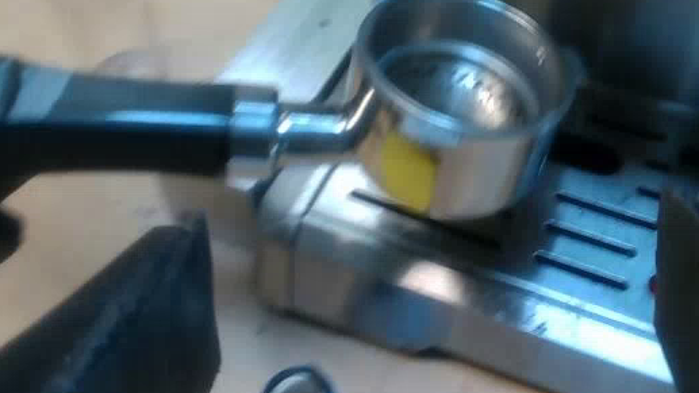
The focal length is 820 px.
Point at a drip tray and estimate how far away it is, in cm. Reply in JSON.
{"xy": [533, 292], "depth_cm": 31.2}
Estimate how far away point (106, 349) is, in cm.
7.7
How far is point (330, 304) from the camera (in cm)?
34.2
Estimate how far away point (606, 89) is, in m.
0.383
